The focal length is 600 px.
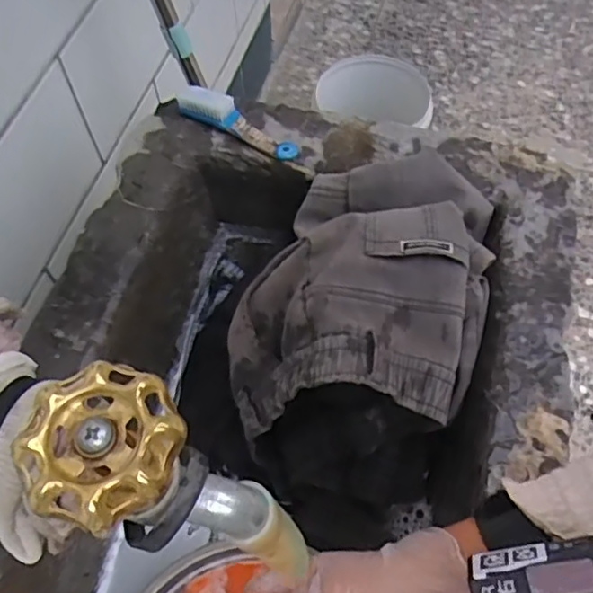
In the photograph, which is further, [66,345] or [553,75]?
[553,75]

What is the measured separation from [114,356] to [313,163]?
29.5 centimetres

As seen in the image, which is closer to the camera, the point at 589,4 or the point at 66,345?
the point at 66,345

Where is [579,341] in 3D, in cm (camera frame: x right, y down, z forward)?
(62.6, 10.0, 131.7)

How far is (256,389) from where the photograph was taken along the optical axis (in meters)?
0.544

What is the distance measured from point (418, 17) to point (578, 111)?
21.01 inches

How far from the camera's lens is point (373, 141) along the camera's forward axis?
26.34 inches

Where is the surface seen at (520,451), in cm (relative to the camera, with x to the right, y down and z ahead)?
(19.0, 13.1, 50.4)

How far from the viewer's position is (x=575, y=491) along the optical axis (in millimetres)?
340

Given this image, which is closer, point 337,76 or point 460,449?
point 460,449

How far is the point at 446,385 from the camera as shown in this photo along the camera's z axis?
1.649 ft

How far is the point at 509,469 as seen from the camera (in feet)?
1.629

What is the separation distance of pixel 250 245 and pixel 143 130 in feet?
0.674

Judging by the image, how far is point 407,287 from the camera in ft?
1.701

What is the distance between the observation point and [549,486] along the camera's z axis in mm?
354

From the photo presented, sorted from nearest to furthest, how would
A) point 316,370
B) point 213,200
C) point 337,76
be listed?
1. point 316,370
2. point 213,200
3. point 337,76

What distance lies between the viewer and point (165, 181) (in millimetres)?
642

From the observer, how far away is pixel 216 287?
751 mm

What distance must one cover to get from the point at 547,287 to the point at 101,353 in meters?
0.434

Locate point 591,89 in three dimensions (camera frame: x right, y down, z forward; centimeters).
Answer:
(81.0, -56.8, 163.6)

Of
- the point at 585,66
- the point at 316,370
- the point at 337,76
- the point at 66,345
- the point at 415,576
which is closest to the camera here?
the point at 415,576

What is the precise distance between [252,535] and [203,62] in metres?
1.321

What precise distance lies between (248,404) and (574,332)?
3.339 ft
